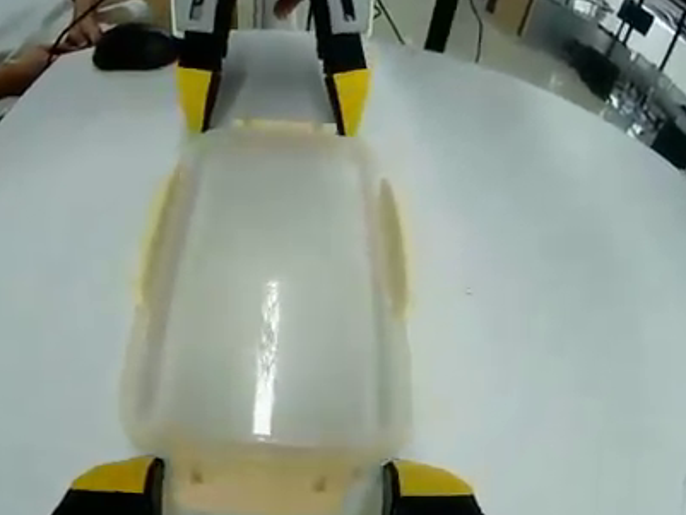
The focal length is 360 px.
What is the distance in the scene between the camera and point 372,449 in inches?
4.84

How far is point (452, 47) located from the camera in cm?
234.1

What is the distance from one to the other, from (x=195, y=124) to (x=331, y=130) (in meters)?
0.087

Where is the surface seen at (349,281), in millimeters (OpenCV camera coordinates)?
(3, 11, 165)

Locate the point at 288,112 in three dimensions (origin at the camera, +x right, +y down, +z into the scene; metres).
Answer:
(-0.034, -0.103, 0.237)

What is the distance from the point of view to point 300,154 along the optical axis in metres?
0.210

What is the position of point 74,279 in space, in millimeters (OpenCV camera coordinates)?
(-127, 9, 138)

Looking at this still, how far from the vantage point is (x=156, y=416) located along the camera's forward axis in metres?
0.114

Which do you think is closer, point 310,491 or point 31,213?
point 310,491

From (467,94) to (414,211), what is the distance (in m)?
0.193

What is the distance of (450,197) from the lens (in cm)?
21.5

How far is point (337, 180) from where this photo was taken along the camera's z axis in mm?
203

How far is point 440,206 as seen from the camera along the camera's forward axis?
0.681 feet

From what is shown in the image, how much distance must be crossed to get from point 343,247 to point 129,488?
137mm

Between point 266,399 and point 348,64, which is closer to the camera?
point 266,399

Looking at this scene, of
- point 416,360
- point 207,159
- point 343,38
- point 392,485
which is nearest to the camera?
point 392,485

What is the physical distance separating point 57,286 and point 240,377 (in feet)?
0.338

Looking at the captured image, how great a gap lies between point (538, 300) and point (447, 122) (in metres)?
0.157

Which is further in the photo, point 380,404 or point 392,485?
point 380,404

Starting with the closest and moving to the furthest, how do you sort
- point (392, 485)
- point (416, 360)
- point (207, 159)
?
point (392, 485)
point (416, 360)
point (207, 159)

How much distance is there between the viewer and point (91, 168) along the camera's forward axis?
18.0cm

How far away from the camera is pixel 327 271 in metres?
0.166

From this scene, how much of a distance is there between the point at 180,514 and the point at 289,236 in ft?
0.435
